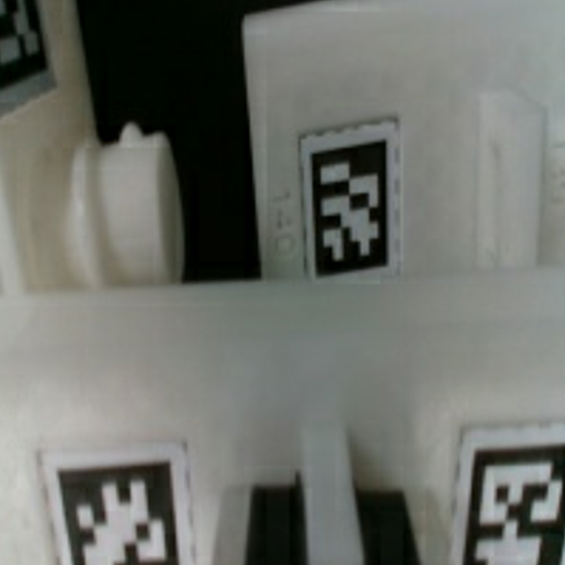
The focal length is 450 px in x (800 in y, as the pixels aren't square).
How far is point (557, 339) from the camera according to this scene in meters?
0.070

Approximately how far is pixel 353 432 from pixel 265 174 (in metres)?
0.056

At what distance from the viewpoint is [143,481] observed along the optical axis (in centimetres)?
7.6

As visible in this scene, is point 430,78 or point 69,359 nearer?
point 69,359

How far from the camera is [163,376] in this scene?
7.1 centimetres

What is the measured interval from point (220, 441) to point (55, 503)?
0.029 meters

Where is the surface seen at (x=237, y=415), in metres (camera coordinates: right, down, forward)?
(-0.007, 0.012, 0.073)

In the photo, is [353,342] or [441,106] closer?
[353,342]

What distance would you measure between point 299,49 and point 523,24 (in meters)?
0.056

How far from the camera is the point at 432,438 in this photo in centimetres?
7.4

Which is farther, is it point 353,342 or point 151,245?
point 151,245

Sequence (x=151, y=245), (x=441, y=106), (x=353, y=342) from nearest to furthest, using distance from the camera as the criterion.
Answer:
(x=353, y=342), (x=151, y=245), (x=441, y=106)

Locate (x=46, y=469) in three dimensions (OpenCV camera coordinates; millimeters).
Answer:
(-39, 17, 75)

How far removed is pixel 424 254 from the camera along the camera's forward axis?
12.3 centimetres

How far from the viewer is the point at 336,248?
0.123 metres

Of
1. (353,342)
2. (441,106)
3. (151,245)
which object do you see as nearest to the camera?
(353,342)

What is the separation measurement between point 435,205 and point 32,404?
0.097 metres

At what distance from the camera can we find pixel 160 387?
72 mm

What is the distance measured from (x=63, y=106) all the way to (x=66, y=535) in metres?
0.056

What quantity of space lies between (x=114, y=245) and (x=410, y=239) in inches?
2.97

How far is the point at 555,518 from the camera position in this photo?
7.7cm

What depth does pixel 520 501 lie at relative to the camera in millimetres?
76

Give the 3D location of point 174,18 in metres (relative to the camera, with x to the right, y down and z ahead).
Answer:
(-0.029, -0.040, 0.120)
